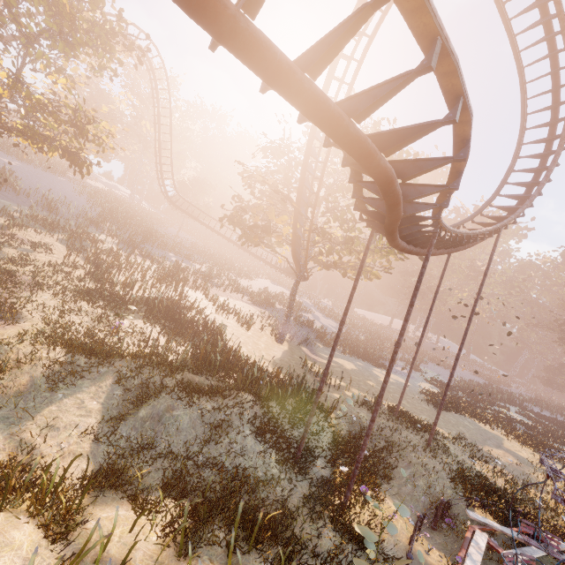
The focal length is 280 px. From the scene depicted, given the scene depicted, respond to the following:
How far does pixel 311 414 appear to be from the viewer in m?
10.6

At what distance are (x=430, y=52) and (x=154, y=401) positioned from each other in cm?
1161

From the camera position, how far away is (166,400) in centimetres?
1023

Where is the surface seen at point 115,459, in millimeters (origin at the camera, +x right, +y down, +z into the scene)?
(-4849, 5130, 8188)

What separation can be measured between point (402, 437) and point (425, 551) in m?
6.02

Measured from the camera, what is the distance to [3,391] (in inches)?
322

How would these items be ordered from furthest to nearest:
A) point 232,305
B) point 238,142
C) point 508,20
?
point 238,142, point 232,305, point 508,20

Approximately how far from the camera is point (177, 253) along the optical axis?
3638 cm

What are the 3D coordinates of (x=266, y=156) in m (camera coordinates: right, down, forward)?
(-1.30, -10.03, 22.53)

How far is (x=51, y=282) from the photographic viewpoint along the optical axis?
51.0 ft

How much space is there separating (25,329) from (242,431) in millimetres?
9349

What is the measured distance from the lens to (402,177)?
520 centimetres

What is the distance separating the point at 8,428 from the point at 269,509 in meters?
7.75

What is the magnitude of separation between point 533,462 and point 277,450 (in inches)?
728

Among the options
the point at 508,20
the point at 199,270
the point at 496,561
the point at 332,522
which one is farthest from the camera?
the point at 199,270

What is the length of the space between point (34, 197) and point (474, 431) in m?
42.1

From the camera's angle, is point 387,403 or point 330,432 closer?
point 330,432

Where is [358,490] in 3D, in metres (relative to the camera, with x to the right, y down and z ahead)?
(2.81, 7.65, 10.39)

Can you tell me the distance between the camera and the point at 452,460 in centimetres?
1385

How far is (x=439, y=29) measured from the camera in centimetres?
315

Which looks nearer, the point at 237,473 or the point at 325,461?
the point at 237,473

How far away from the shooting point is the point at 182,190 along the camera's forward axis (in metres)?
52.2

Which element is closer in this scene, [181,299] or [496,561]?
[496,561]
